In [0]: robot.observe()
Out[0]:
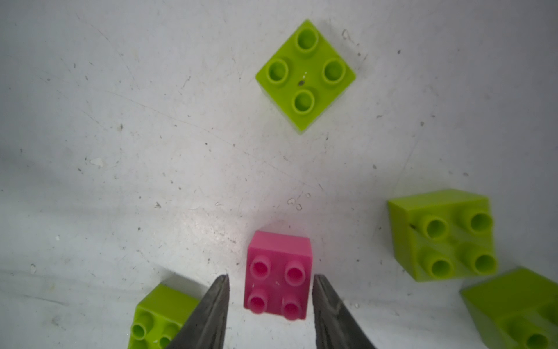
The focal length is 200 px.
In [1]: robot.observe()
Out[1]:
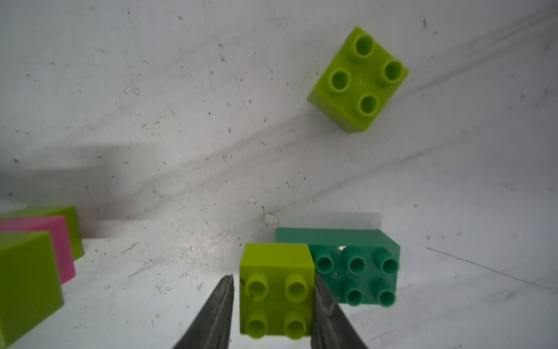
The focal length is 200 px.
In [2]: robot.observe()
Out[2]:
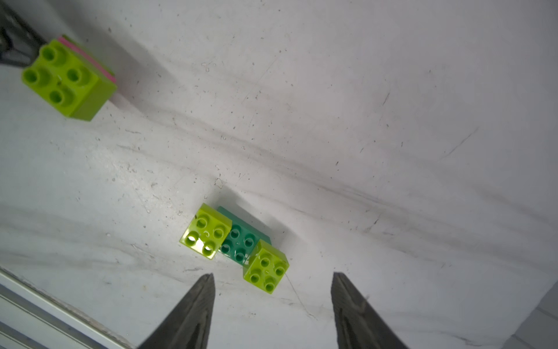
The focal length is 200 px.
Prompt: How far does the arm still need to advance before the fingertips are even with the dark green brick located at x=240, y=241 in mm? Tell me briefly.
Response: Still 78 mm.

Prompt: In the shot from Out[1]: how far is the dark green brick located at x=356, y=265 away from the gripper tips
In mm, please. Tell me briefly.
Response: That's about 41 mm.

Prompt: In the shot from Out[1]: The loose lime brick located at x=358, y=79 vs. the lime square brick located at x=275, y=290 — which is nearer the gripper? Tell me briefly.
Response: Looks like the lime square brick.

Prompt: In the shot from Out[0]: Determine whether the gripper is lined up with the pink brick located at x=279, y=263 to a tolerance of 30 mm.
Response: yes

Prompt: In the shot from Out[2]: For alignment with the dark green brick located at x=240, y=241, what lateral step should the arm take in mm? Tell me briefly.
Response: Should be 32 mm to the left.

